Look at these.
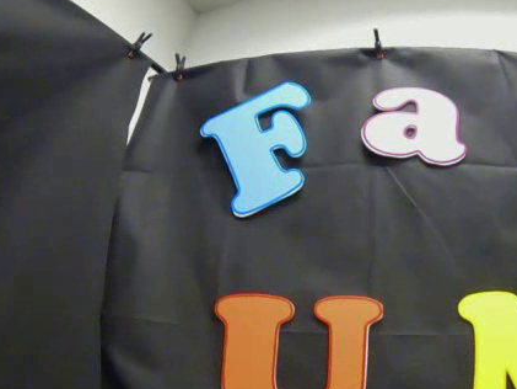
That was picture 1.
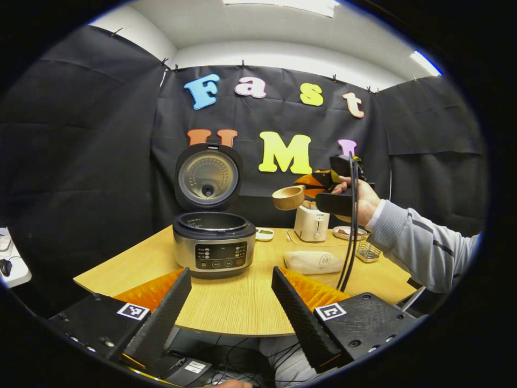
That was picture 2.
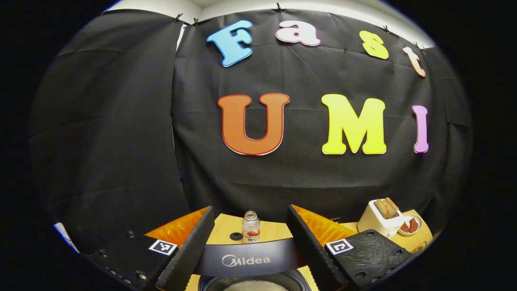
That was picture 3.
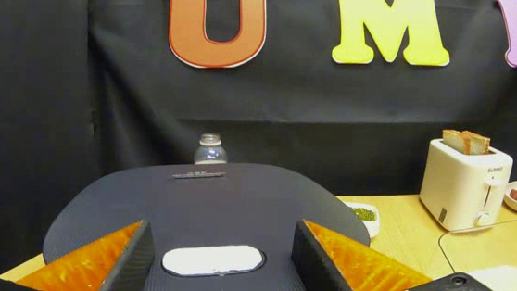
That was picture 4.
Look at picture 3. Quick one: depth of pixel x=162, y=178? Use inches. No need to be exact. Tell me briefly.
The distance from the camera to pixel x=162, y=178 is 25 inches.
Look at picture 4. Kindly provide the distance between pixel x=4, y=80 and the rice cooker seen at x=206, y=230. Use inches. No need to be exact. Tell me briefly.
The 3D distance between pixel x=4, y=80 and the rice cooker seen at x=206, y=230 comes to 29 inches.
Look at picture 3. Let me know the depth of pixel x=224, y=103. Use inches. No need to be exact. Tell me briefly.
The estimated depth of pixel x=224, y=103 from the camera is 25 inches.
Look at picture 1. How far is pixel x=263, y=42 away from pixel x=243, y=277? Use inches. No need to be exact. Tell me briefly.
Pixel x=263, y=42 and pixel x=243, y=277 sit about 34 inches from each other.
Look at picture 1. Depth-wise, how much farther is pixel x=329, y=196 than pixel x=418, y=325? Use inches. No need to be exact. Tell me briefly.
Subtracting the depth of pixel x=418, y=325 from that of pixel x=329, y=196 gives 7 inches.
